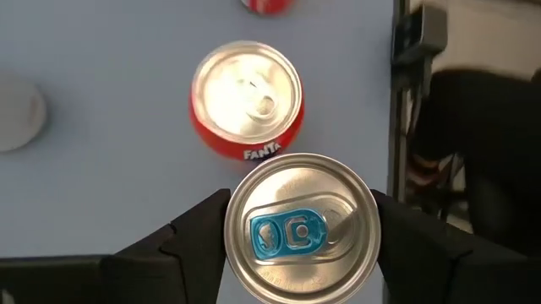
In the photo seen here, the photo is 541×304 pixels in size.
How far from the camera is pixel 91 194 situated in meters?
0.218

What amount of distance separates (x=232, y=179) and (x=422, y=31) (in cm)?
21.3

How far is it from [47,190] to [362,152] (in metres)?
0.270

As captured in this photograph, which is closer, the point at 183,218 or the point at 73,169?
the point at 183,218

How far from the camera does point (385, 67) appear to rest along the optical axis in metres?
0.281

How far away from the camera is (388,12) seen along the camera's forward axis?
0.963 ft

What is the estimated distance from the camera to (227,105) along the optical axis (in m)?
0.136

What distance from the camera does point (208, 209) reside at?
0.086 meters

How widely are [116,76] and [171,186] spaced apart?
0.109 m

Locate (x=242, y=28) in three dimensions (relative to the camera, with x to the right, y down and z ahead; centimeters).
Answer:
(-3.0, -12.3, 26.5)

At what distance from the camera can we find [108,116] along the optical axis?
231 mm

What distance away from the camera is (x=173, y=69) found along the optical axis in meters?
0.247

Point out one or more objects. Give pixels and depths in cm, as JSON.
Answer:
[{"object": "slim can", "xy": [299, 226], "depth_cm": 8.4}, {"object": "red Fanta can", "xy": [245, 100], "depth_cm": 13.6}]

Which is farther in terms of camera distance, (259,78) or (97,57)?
(97,57)

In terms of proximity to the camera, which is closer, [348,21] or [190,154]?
[190,154]

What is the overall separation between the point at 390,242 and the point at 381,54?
24.9 cm

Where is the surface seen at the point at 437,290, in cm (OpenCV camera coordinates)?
(4.0, 3.3, 6.5)

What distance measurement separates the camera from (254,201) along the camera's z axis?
88 millimetres
